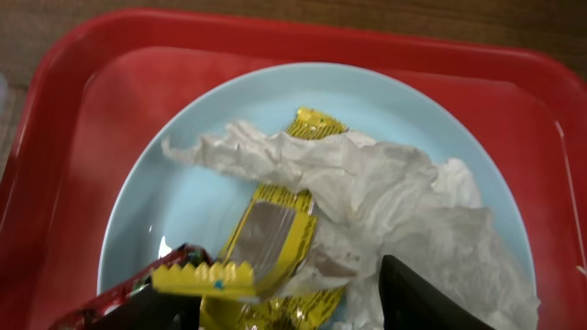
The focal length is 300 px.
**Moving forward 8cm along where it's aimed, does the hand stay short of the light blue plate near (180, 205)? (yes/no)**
no

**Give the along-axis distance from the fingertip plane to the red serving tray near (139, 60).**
3.9in

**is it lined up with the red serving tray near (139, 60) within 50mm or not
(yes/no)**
no

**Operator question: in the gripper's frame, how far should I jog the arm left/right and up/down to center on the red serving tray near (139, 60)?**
left by 3.3in, then up by 2.1in

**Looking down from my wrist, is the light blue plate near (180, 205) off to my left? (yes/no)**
yes

